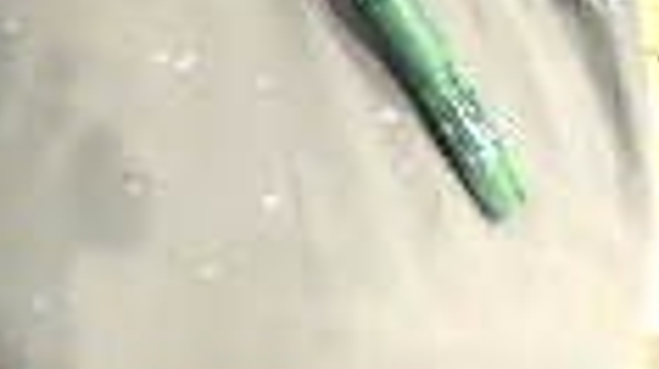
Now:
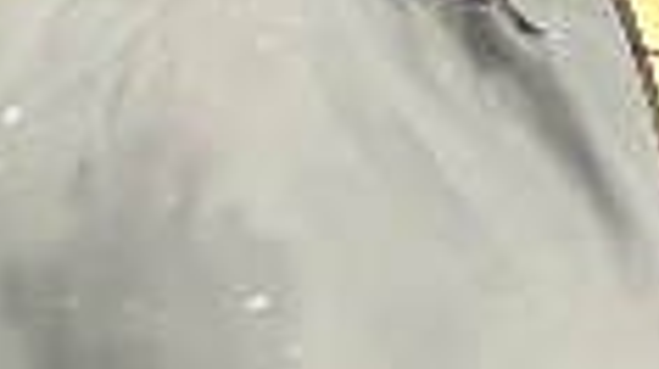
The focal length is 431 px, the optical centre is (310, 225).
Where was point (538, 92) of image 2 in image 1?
[592, 34]
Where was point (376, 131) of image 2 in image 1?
[485, 12]
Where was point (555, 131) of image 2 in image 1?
[598, 71]
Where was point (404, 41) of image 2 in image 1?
out of view
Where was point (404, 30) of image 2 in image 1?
out of view
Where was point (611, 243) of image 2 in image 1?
[619, 172]
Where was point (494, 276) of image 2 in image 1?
[549, 163]
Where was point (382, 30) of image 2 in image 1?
out of view
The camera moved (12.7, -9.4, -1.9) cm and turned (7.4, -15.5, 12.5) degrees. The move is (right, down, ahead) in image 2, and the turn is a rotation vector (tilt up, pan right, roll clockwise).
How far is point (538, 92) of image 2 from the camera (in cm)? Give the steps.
Same point in image 1: (592, 34)
Lens distortion: too large to triangulate
Estimated depth ≈ 29.3 cm
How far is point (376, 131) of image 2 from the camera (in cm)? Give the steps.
Same point in image 1: (485, 12)
Lens distortion: too large to triangulate
Estimated depth ≈ 28.7 cm
